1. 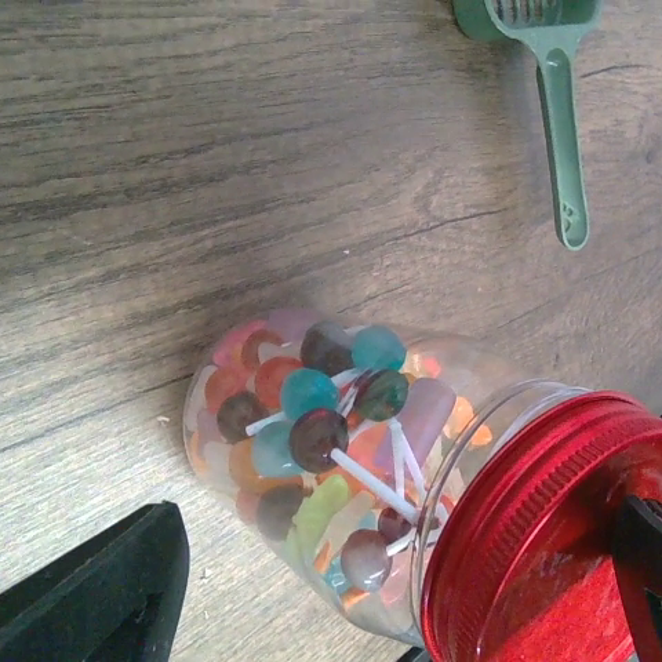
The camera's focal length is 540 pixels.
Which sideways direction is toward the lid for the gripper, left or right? Right
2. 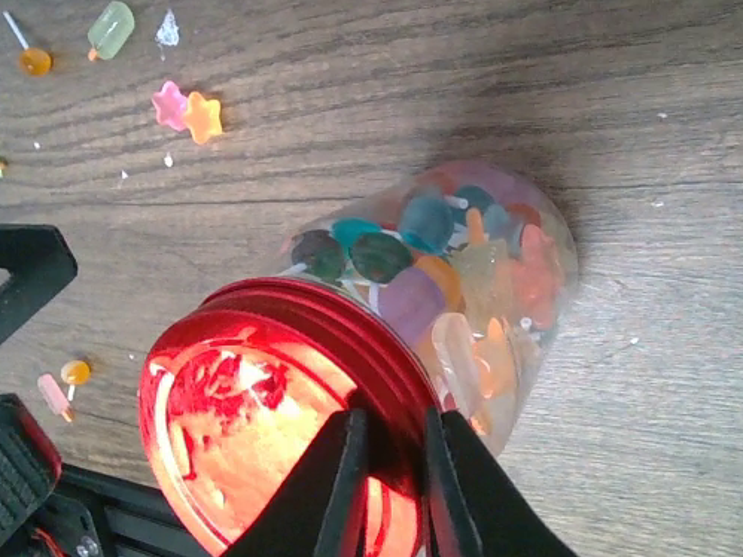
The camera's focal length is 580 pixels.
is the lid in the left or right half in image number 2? Left
